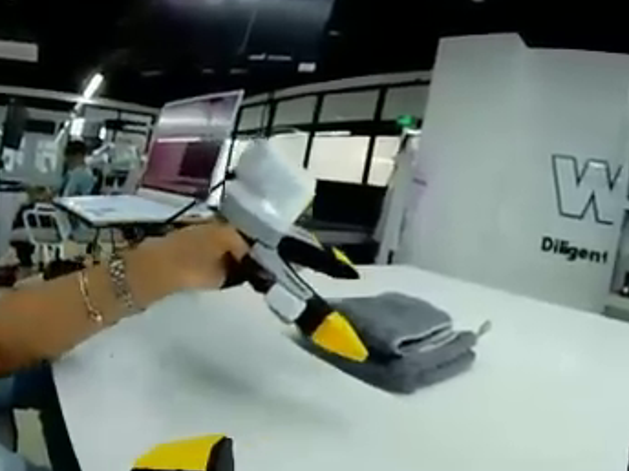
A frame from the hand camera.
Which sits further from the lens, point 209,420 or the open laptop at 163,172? the open laptop at 163,172
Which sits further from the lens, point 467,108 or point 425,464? point 467,108
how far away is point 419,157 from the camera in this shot 3.08 m
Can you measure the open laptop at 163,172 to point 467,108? 2.68 m
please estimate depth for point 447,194 2.93 m
